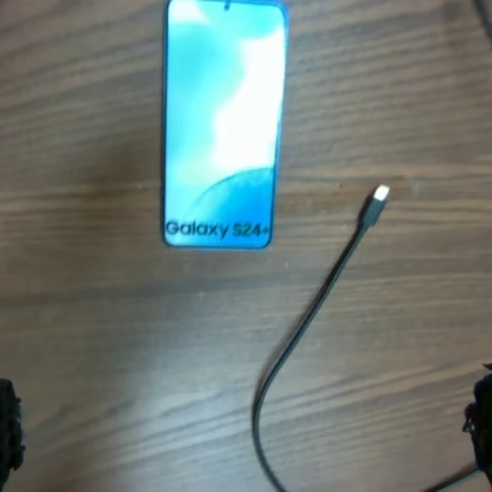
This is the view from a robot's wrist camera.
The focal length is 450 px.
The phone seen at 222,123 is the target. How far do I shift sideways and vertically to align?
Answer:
Left by 0.007 meters; up by 0.017 meters.
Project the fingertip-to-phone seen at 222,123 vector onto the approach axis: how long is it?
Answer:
Approx. 0.221 meters.
